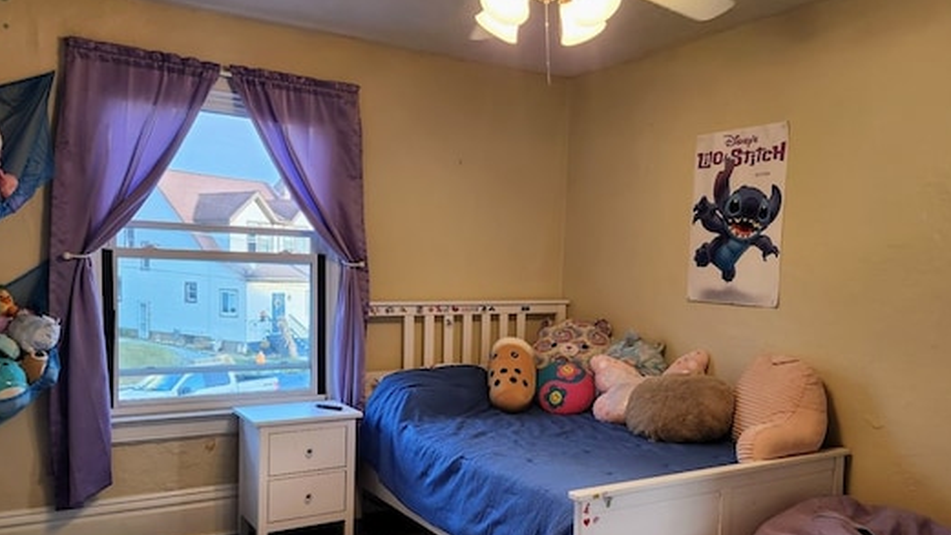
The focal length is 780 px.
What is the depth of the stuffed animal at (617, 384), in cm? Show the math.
Edges: (610, 355), (610, 423)
True size ≈ 31.9 cm
Apparent size = 423 - 355 = 68 px
Depth = focal length · true size / apparent size = 780 · 31.9 / 68 = 365.9 cm
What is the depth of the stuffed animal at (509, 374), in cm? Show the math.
Edges: (511, 336), (511, 412)
True size ≈ 36.7 cm
Apparent size = 412 - 336 = 76 px
Depth = focal length · true size / apparent size = 780 · 36.7 / 76 = 376.7 cm
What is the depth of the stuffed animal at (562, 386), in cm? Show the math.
Edges: (537, 386), (595, 386)
True size ≈ 28.5 cm
Apparent size = 595 - 537 = 58 px
Depth = focal length · true size / apparent size = 780 · 28.5 / 58 = 383.3 cm
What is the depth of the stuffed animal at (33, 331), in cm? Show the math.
Edges: (8, 325), (58, 340)
True size ≈ 19.4 cm
Apparent size = √((58 - 8)² + (340 - 325)²) = 52 px
Depth = focal length · true size / apparent size = 780 · 19.4 / 52 = 291.0 cm
